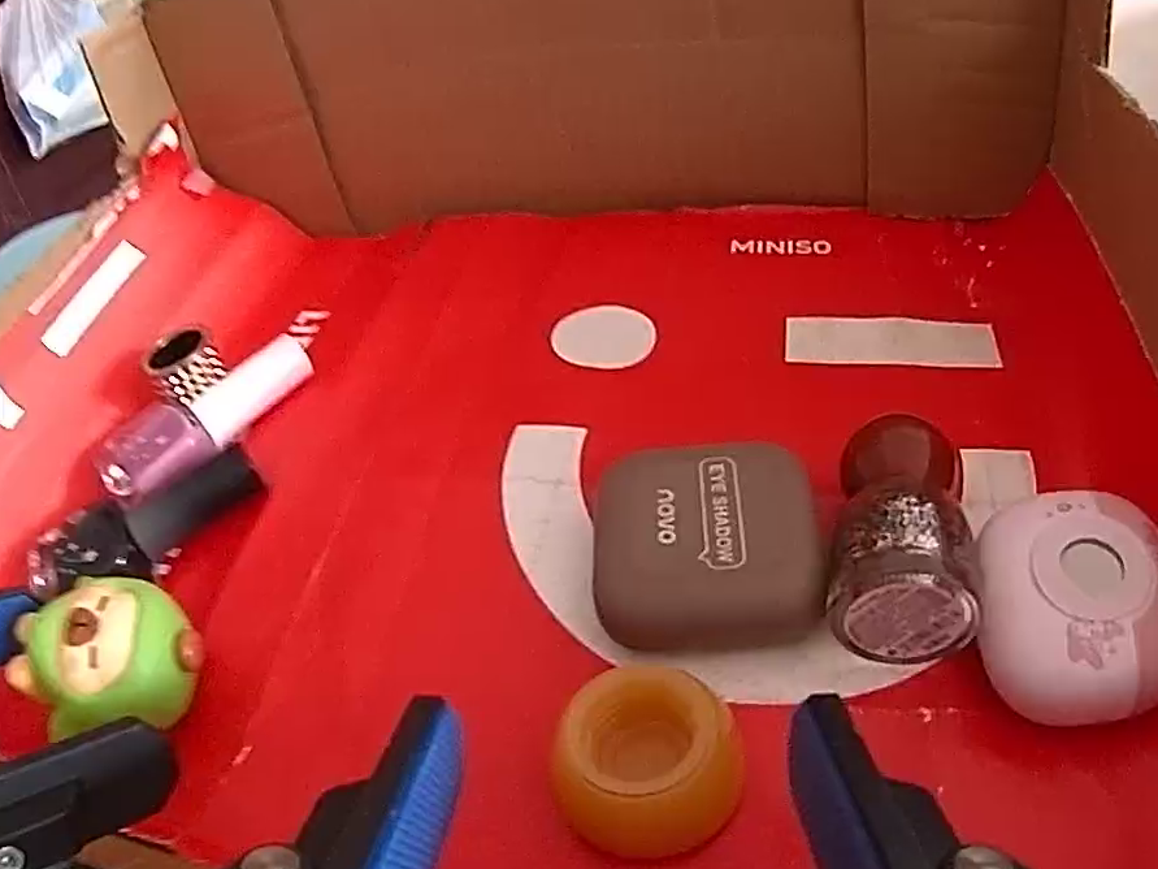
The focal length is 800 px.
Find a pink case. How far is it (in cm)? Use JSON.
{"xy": [1083, 612], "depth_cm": 13.1}
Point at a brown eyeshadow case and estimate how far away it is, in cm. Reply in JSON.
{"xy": [706, 547], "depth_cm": 16.1}
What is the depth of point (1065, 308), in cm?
20.7
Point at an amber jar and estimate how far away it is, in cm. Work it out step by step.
Location: (647, 761)
Endpoints: (549, 763), (744, 763)
Size in pixels = 744 − 549 = 195 px
True size ≈ 3.5 cm
Distance from the camera = focal length × true size ÷ size in pixels = 800 × 3.5 ÷ 195 = 14.4 cm
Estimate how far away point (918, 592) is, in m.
0.14
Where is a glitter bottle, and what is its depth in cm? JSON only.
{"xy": [901, 553], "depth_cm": 14.4}
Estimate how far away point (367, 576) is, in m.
0.19
